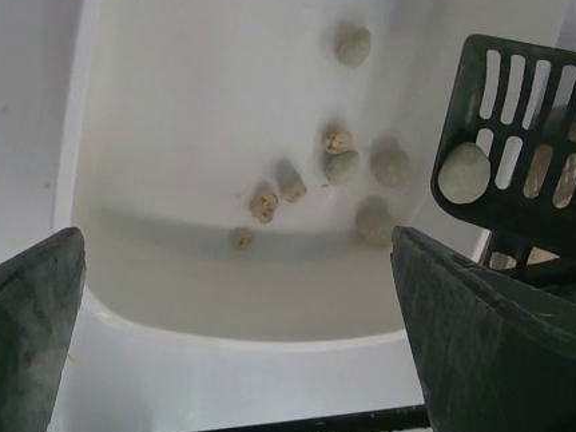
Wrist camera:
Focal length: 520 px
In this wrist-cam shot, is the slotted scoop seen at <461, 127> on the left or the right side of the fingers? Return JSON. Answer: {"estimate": "right"}
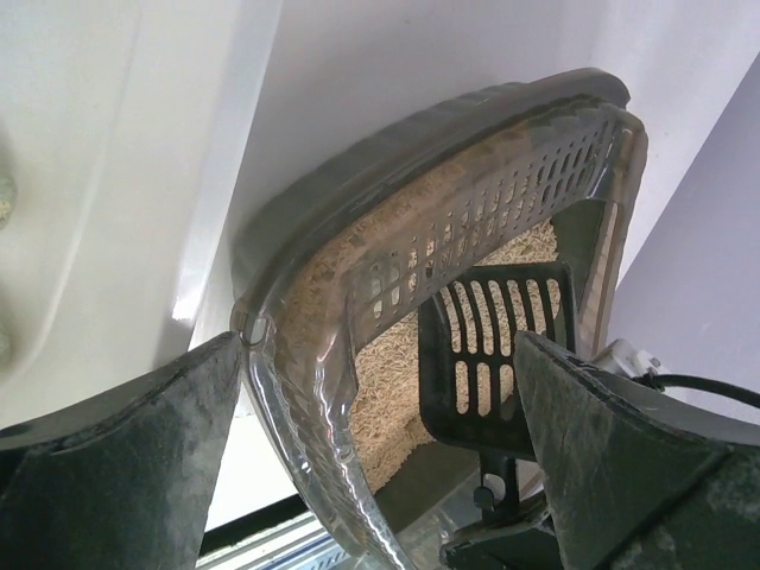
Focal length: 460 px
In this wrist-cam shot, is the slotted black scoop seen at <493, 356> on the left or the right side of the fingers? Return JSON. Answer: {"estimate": "right"}
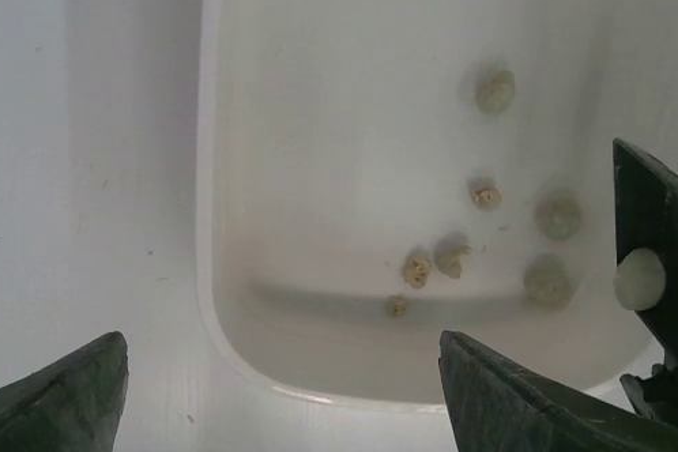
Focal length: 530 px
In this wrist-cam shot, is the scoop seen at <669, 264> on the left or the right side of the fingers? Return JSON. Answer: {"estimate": "right"}
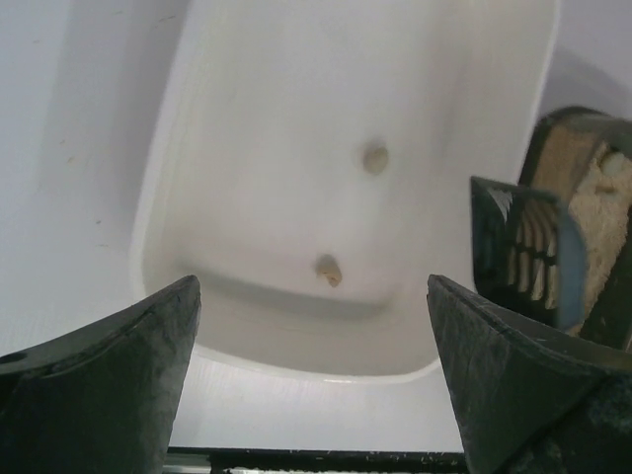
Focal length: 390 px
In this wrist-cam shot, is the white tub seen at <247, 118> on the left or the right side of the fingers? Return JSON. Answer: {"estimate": "left"}
